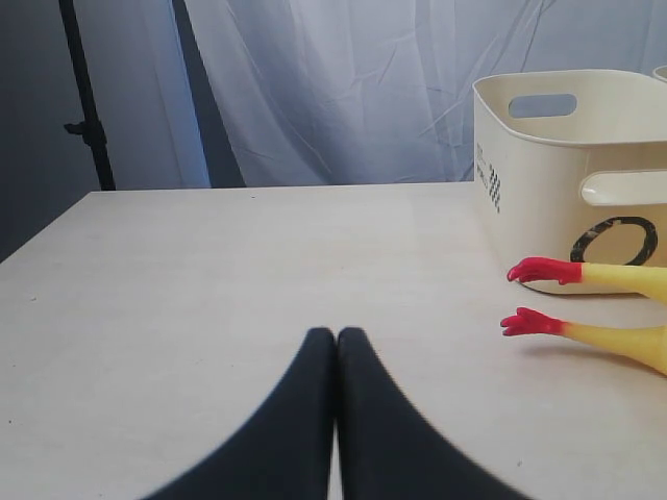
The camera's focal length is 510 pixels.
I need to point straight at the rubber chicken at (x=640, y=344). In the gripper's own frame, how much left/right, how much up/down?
right: 20.7 centimeters / down: 12.6 centimeters
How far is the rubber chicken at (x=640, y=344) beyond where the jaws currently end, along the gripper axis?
20.0 centimeters
